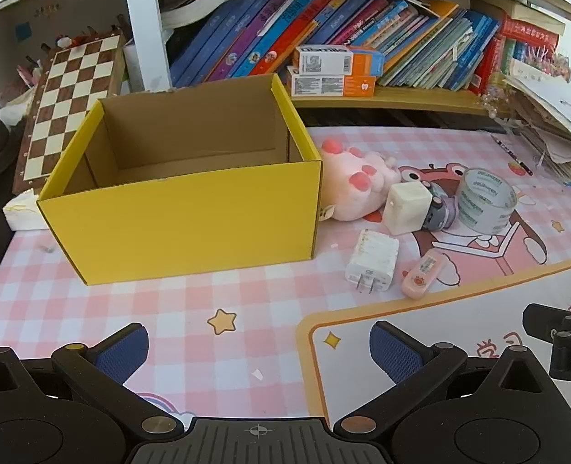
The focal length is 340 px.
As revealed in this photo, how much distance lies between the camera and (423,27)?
1.670ft

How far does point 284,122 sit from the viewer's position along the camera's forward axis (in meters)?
0.371

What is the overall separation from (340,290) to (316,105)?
344 millimetres

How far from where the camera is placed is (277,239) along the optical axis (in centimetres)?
31.2

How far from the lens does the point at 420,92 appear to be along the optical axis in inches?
23.20

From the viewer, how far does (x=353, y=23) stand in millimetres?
499

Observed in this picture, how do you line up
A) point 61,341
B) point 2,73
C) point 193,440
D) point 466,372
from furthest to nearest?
point 2,73, point 61,341, point 466,372, point 193,440

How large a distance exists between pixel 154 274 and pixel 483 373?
29.9 centimetres

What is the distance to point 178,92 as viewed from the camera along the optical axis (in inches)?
15.48

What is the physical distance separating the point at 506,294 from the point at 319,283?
21.3cm

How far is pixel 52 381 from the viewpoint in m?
0.075

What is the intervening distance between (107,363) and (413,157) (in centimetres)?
49.4

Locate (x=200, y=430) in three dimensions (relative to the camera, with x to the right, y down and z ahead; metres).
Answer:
(-0.016, 0.038, 0.056)

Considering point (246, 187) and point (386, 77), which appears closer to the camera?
point (246, 187)

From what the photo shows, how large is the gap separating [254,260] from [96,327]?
0.167 m

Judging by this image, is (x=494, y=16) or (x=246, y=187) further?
(x=494, y=16)

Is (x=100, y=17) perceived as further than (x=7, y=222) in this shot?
Yes

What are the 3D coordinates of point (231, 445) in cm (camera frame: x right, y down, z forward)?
(-0.9, 3.9, 5.3)

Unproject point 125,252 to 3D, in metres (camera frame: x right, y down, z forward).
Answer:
(-0.146, 0.018, 0.286)

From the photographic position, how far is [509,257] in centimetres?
35.1

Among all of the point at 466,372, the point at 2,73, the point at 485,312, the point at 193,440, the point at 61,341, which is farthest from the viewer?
the point at 2,73

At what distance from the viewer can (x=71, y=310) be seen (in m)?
0.287

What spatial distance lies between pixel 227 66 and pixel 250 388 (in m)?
0.501
